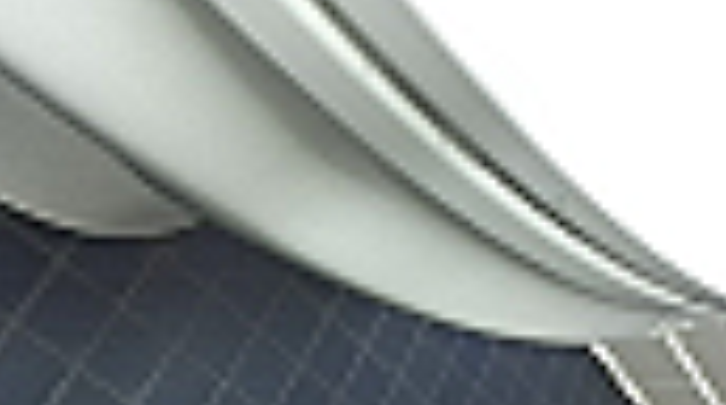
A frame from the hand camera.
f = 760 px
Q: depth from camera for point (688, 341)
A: Depth: 85.6 cm.
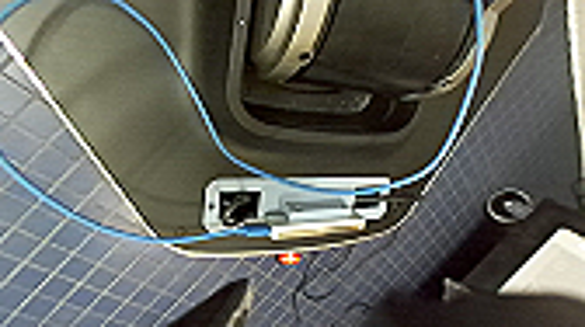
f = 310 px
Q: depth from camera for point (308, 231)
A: Depth: 30.4 cm.
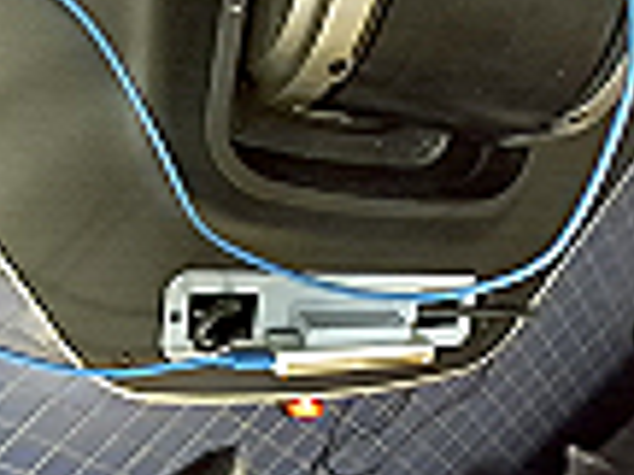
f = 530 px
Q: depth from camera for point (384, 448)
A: Depth: 92.1 cm.
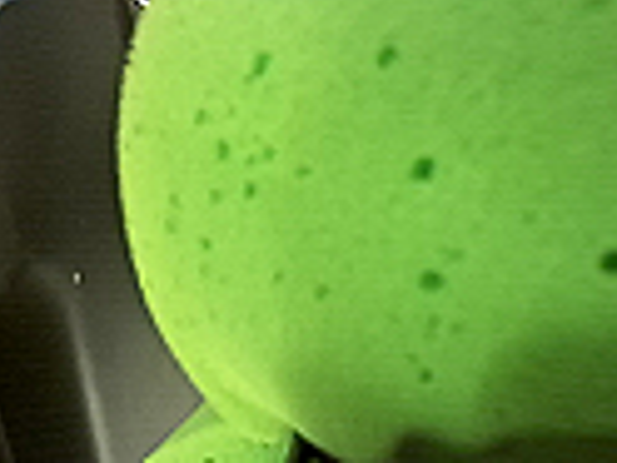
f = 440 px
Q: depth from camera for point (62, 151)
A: Depth: 27.8 cm.
